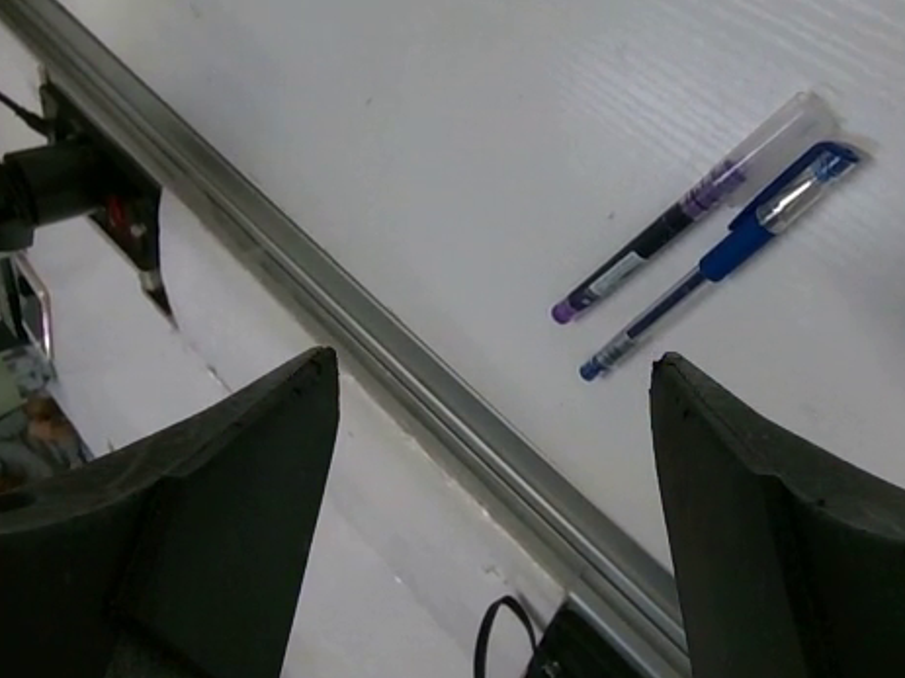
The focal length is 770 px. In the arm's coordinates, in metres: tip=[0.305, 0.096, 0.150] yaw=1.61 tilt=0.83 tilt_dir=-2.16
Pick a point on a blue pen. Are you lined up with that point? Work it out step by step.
Blue pen: at (798, 190)
Where the gripper would land if lowered straight down: (783, 199)
Error right in the picture ≈ 0.004 m
Error up in the picture ≈ 0.004 m
Picture right, in the arm's axes = (cos(yaw), sin(yaw)) = (cos(1.61), sin(1.61)) = (-0.039, 0.999)
Picture up, in the arm's axes = (-sin(yaw), cos(yaw)) = (-0.999, -0.039)
Move = error right × picture right + error up × picture up = 0.004 × (-0.039, 0.999) + 0.004 × (-0.999, -0.039) = (-0.004, 0.004) m
Target = tip + move = (0.305, 0.096) + (-0.004, 0.004) = (0.301, 0.100) m
Distance to move = √((-0.004)² + 0.004²) = 0.006 m
Lined up (within 0.02 m)? 0.006 < 0.02, so yes
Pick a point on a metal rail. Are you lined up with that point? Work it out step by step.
Metal rail: at (624, 591)
Where the gripper would land if lowered straight down: (783, 199)
Error right in the picture ≈ -0.057 m
Error up in the picture ≈ -0.219 m
Picture right, in the arm's axes = (cos(yaw), sin(yaw)) = (cos(1.61), sin(1.61)) = (-0.039, 0.999)
Picture up, in the arm's axes = (-sin(yaw), cos(yaw)) = (-0.999, -0.039)
Move = error right × picture right + error up × picture up = -0.057 × (-0.039, 0.999) + (-0.219) × (-0.999, -0.039) = (0.221, -0.048) m
Target = tip + move = (0.305, 0.096) + (0.221, -0.048) = (0.526, 0.048) m
Distance to move = √(0.221² + (-0.048)²) = 0.226 m
Lined up (within 0.02 m)? 0.226 ≥ 0.02, so no
